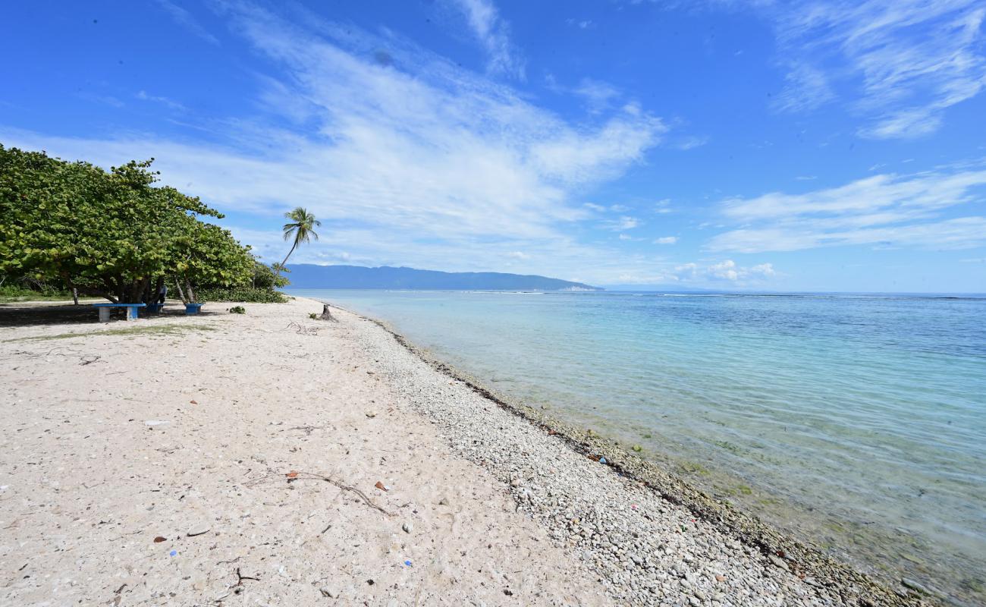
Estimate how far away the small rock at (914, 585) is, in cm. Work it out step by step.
Opposite edges: (901, 580), (930, 592)
True size ≈ 38.4 cm
Size in pixels = √((930 − 901)² + (592 − 580)²) = 31 px
Focal length ≈ 390 px
Depth = focal length × true size / size in pixels = 390 × 38.4 / 31 = 483.1 cm
